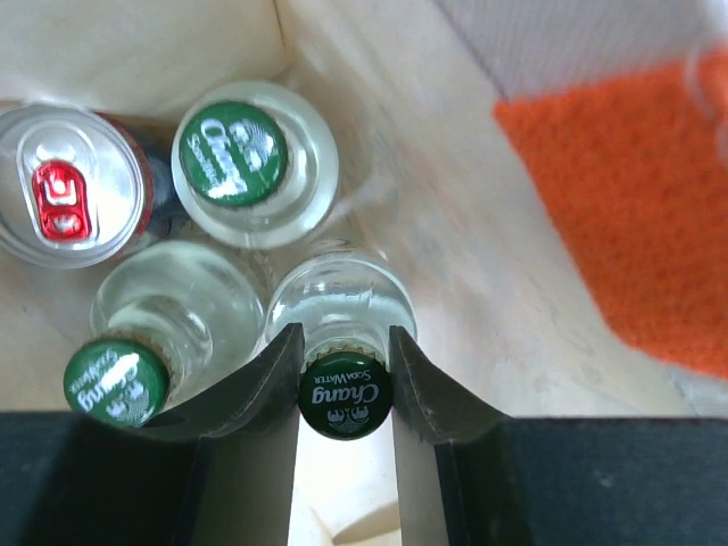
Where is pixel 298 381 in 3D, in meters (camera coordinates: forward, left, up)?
(0.100, 0.015, -0.023)

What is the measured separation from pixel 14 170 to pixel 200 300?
0.07 m

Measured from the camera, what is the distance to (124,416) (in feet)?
0.39

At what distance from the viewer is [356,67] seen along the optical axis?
4.43 inches

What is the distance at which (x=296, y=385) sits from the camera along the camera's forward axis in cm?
9.8

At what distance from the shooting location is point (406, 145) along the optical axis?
143mm

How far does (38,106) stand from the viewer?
0.427 ft

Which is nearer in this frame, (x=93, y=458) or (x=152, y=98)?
(x=93, y=458)

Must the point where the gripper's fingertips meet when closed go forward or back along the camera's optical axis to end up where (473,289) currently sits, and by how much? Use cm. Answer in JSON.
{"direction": "forward", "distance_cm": 3.3}

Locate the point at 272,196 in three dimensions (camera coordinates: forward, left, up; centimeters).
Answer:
(11.6, 2.5, 2.1)

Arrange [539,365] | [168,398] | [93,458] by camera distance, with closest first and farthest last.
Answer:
[93,458] < [168,398] < [539,365]

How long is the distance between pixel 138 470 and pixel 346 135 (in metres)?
0.20

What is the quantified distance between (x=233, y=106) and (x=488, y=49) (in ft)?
0.26

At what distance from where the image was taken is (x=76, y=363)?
4.53 inches

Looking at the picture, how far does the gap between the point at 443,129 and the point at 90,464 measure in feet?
0.24

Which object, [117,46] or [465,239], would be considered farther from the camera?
[465,239]

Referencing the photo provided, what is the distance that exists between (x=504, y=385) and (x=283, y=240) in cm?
10.7

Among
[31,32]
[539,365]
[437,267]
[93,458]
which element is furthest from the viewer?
[437,267]

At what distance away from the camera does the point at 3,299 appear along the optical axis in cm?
13.2

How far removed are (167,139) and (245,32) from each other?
0.06 m

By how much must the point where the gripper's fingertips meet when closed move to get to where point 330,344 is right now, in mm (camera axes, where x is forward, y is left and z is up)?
(-28, 4, 1)

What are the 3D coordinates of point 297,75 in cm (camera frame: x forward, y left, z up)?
(18.9, 3.0, 8.6)

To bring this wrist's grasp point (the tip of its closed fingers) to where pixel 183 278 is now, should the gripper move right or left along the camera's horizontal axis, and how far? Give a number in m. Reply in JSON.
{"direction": "left", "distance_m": 0.060}

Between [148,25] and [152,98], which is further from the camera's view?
[152,98]

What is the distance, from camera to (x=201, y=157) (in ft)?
0.36

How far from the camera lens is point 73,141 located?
0.447 feet

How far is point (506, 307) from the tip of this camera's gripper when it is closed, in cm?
5.8
